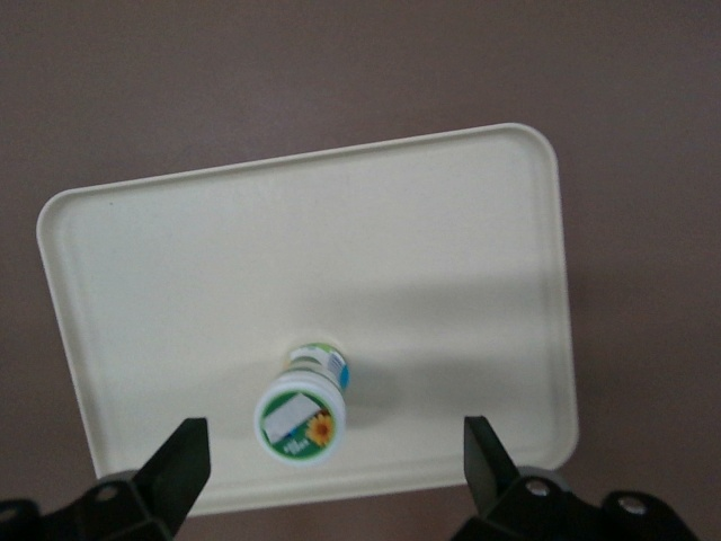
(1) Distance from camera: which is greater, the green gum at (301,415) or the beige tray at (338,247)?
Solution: The beige tray.
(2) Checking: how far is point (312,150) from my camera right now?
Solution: Roughly 32.0cm.
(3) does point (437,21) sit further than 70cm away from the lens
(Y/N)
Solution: N.
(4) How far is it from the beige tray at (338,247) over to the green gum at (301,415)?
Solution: Roughly 12.8cm.
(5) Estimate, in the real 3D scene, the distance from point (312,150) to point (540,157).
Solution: Roughly 16.6cm.
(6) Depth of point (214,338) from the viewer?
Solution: Roughly 33.8cm.
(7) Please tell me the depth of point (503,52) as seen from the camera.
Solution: Roughly 30.8cm.
